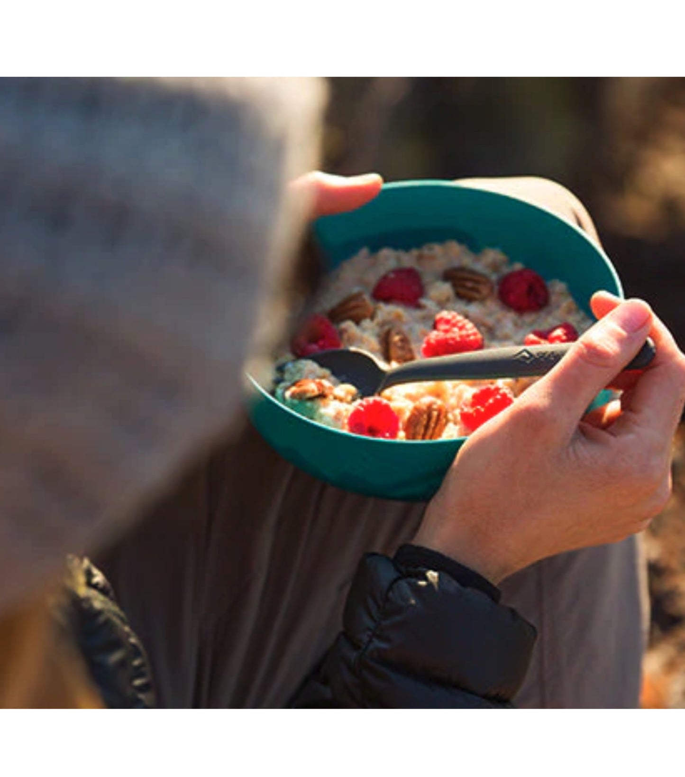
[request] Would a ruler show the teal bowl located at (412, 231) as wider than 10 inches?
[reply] nope
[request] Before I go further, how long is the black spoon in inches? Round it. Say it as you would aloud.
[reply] six inches
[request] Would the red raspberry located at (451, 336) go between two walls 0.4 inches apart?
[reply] nope
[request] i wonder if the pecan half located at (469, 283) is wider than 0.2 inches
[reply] yep
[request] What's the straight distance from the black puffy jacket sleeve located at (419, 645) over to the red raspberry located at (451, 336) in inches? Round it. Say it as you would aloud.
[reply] six inches
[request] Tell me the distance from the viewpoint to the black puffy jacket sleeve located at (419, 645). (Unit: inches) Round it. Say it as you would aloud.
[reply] twenty-seven inches
